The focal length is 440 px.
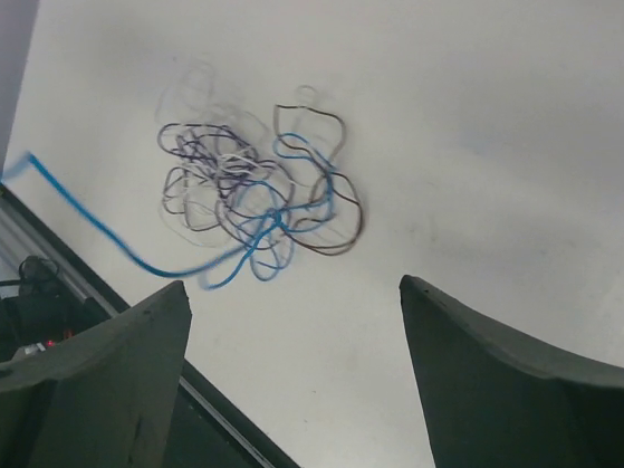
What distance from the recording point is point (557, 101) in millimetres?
272

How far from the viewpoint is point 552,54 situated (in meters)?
0.273

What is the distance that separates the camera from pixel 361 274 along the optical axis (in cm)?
34.4

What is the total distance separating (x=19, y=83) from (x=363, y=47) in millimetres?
609

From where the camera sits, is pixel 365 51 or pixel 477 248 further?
pixel 365 51

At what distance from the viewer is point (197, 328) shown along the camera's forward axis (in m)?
0.436

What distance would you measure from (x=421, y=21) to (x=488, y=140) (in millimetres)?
100

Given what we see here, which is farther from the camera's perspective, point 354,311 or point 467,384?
point 354,311

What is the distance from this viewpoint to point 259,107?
1.276ft

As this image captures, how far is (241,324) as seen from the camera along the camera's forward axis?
406 mm

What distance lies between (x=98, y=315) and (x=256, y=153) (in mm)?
298

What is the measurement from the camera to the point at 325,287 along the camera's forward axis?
14.17 inches

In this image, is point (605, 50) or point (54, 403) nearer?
point (54, 403)

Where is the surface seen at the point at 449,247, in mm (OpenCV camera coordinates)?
(96, 9, 309)

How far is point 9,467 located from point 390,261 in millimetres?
291

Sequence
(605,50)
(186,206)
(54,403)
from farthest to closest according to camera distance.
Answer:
(186,206) > (605,50) > (54,403)

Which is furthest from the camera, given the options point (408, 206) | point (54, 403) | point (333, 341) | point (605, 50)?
point (333, 341)

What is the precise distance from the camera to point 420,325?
13.0cm

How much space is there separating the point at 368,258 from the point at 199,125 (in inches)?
8.28

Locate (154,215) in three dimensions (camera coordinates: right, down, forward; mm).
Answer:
(-170, -20, 464)

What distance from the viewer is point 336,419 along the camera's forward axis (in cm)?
35.8

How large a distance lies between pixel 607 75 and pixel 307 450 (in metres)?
0.351

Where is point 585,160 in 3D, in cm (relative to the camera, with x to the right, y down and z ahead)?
(16.5, -4.5, 26.6)
